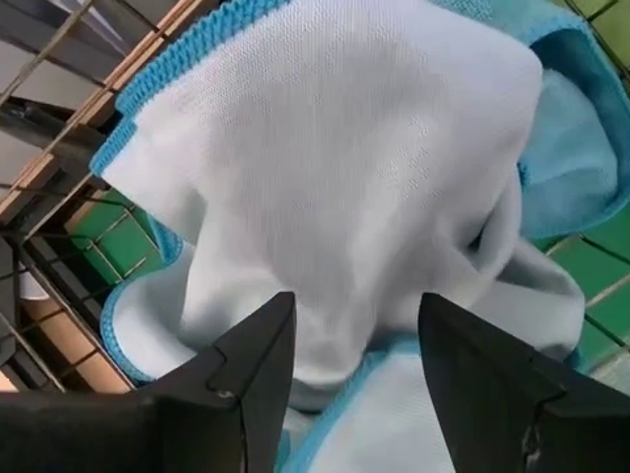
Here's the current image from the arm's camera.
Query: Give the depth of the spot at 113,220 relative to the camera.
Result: Approx. 23.3 cm.
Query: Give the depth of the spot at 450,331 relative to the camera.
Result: Approx. 8.3 cm.
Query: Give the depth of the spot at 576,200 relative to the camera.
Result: Approx. 18.9 cm.
